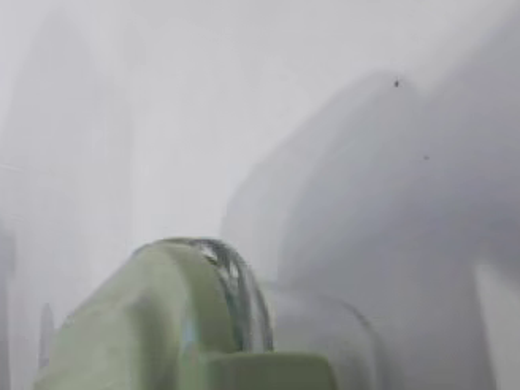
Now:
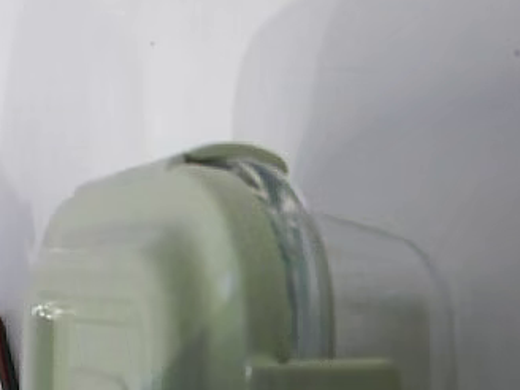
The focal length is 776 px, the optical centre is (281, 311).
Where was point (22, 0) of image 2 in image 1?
[27, 54]
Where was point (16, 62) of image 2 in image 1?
[15, 108]
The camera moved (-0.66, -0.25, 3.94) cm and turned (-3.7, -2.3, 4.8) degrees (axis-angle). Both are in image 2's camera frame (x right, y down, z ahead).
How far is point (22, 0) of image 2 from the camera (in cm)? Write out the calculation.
Match in image 1: (27, 54)
Lens distortion: small
Without the rotation = (27, 54) rotated by (3.7, 2.3, -4.8) degrees = (33, 22)
Disparity in y = 22 − 0 = 22 px
Pixels from centre = 22 − 311 = -289 px
Depth = (focal length × move down − pixels from centre × move ahead) / disparity = (776 × (-0.25) − (-289) × 3.94) / 22 = (-194 − (-1138.66)) / 22 = 944.66 / 22 = 42.9 cm
